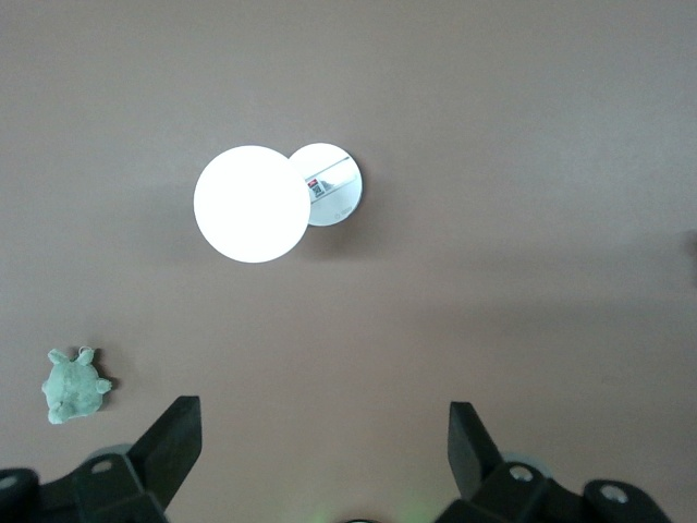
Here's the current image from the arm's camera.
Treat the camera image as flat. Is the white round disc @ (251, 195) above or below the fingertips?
In the camera image, the white round disc @ (251, 195) is above the fingertips.

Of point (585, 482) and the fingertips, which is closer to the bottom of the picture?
Point (585, 482) is nearer the bottom of the picture than the fingertips.

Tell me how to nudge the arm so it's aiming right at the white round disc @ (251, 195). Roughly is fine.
Move the gripper 0.09 m to the left and 0.11 m up.

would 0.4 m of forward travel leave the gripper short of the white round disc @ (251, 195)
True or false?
False

